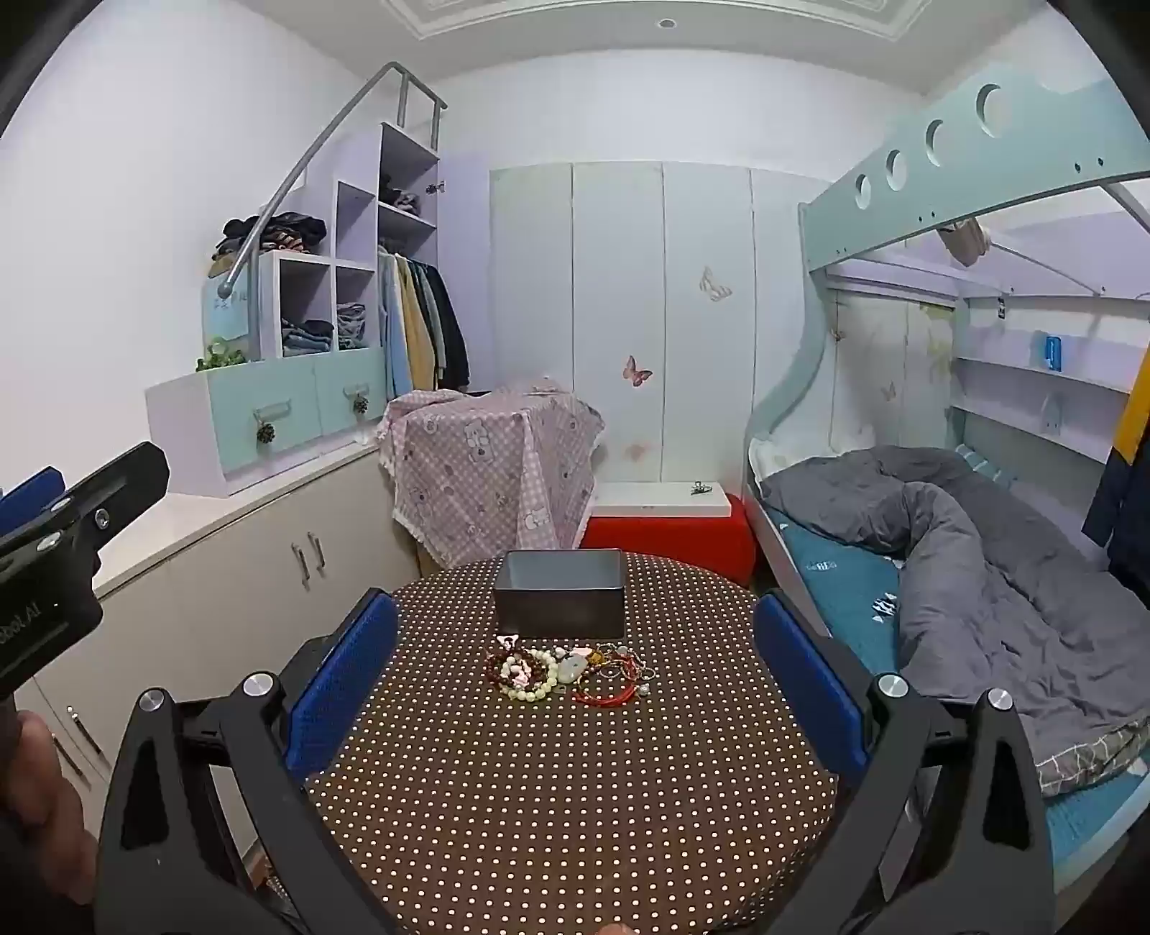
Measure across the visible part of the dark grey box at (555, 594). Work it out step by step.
True size: about 13.7 cm
Edge pixels: (494, 594), (623, 594)
Size in the image = 623 - 494 = 129 px
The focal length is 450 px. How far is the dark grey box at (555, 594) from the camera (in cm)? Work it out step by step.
Distance from the camera = focal length * true size / size in the image = 450 * 13.7 / 129 = 47.8 cm
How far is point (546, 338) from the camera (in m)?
1.869
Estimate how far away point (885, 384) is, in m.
1.650
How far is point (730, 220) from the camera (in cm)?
160.0
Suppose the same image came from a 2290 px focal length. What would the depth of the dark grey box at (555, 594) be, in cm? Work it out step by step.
Distance from the camera = focal length * true size / size in the image = 2290 * 13.7 / 129 = 243.2 cm
